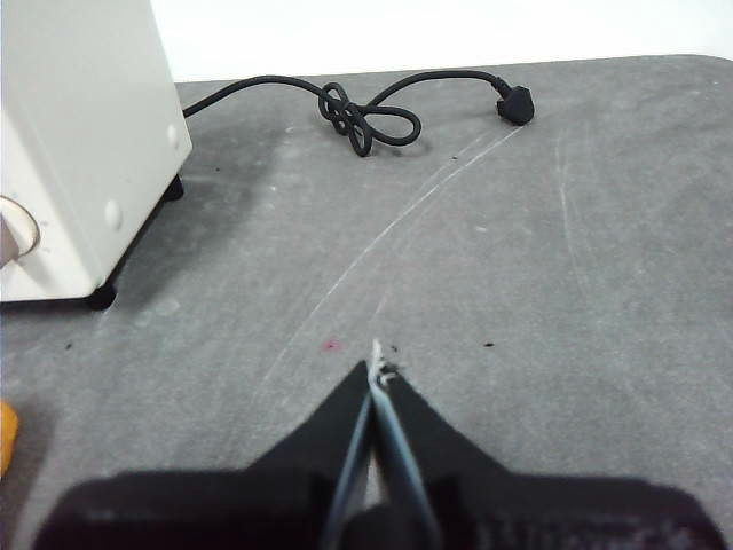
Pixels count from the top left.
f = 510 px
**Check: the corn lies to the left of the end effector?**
yes

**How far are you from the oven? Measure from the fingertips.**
0.242 m

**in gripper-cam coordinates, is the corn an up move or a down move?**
down

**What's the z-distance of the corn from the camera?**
0.233 m

